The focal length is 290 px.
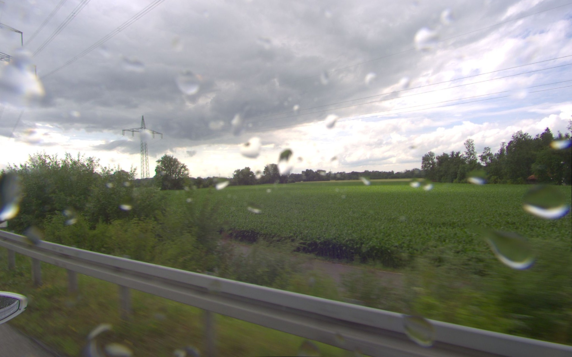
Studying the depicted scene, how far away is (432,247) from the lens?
18.7 m

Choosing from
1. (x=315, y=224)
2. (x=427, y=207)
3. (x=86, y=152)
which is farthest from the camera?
(x=427, y=207)

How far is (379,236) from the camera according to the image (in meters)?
22.2

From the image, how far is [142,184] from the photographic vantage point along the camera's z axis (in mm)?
14027

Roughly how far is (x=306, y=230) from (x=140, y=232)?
18431 mm

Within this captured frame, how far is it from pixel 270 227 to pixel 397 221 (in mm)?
13264

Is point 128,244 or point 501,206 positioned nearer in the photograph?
point 128,244

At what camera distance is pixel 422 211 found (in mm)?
37049

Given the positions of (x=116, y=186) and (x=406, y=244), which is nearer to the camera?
(x=116, y=186)

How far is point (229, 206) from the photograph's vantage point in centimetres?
5468

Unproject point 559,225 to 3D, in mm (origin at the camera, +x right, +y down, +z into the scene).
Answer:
(23395, 3466, 25081)

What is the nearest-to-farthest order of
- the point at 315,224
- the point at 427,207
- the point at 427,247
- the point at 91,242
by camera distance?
the point at 91,242
the point at 427,247
the point at 315,224
the point at 427,207

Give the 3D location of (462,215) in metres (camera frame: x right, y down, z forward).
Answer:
(19.48, 3.39, 32.40)

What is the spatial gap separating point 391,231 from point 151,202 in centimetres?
1880

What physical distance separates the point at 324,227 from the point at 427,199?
38.7m

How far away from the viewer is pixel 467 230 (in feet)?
78.1

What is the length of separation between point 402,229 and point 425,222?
20.1 ft

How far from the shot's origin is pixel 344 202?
55.1 m

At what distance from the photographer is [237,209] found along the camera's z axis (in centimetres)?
4594

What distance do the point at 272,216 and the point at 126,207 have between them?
23638 millimetres

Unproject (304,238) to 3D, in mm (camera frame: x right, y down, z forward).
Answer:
(1488, 4208, 23577)

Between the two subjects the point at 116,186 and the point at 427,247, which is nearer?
the point at 116,186

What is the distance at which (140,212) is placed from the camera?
1357 centimetres
